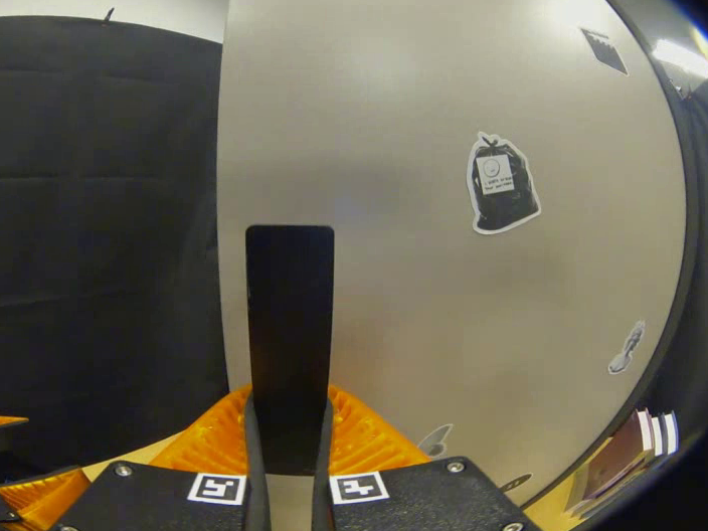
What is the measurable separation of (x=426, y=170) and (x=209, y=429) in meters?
0.15

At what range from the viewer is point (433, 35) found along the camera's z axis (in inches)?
4.94

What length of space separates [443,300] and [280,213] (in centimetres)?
8.6

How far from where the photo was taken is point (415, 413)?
0.486 ft

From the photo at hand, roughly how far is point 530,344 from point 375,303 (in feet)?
0.28

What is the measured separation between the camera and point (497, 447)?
0.15 meters

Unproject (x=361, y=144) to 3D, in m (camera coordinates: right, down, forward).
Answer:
(0.005, -0.061, 0.136)

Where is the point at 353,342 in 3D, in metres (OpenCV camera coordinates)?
(0.001, 0.041, 0.148)

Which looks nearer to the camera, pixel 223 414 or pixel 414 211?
pixel 223 414

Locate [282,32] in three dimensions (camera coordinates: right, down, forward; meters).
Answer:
(-0.032, -0.148, 0.132)

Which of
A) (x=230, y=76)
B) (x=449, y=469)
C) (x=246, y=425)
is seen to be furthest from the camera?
(x=230, y=76)

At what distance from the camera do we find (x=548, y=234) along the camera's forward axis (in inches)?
5.28

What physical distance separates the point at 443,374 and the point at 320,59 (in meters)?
0.19

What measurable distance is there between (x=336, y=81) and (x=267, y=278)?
112 millimetres

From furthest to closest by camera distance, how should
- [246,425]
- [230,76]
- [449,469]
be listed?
[230,76]
[246,425]
[449,469]

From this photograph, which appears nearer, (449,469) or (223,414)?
(449,469)

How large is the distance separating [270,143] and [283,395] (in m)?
0.13

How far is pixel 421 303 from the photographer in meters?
0.14

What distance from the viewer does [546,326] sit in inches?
5.40

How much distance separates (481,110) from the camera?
13.0cm

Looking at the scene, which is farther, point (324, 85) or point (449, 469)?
point (324, 85)

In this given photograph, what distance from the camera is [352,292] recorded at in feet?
0.48

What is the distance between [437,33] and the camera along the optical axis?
0.411 ft
